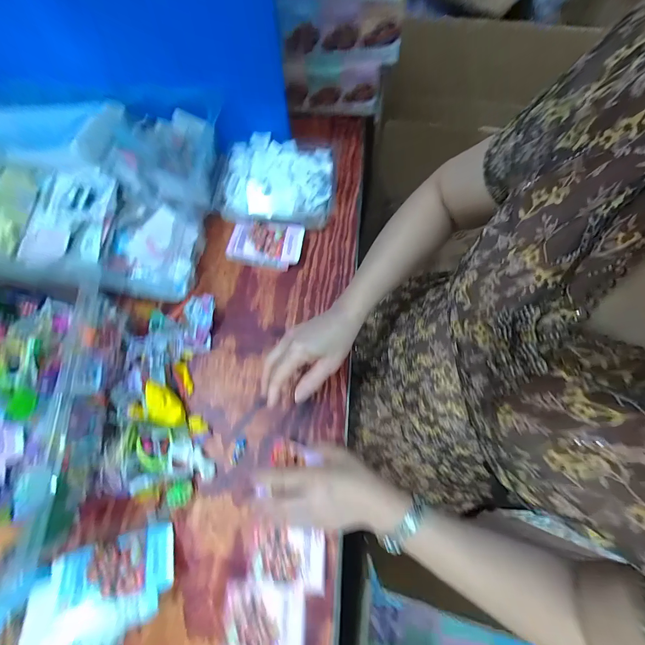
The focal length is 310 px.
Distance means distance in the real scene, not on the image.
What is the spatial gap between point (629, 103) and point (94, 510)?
2.058 ft

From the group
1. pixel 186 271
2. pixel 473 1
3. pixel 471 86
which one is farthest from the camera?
pixel 471 86

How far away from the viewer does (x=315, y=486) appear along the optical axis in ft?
1.145

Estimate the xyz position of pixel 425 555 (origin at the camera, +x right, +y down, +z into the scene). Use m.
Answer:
(0.107, 0.240, 0.321)

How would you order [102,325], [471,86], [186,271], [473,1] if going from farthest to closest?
[471,86] > [473,1] > [186,271] > [102,325]

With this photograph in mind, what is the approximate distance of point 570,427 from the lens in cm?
19.1

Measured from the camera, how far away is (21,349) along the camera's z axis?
392 mm

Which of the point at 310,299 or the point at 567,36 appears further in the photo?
the point at 567,36

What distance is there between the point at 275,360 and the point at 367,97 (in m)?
0.586

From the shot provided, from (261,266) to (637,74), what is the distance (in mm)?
464

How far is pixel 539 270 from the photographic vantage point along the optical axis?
217 mm

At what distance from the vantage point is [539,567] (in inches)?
11.45

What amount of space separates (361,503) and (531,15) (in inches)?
51.21

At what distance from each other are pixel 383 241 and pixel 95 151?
1.500 feet

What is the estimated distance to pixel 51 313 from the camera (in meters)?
0.425

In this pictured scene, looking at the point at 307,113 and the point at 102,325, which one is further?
the point at 307,113

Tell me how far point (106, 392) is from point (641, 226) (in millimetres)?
565

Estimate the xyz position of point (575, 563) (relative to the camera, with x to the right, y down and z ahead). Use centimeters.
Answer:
(23.3, 22.2, 28.7)

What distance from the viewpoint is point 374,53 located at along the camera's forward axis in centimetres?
56.1

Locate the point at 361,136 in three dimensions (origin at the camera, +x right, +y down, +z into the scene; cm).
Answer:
(8.2, -39.2, 65.7)

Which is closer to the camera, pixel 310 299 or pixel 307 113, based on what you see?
pixel 310 299

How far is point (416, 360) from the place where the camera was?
414 mm

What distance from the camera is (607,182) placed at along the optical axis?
192 mm
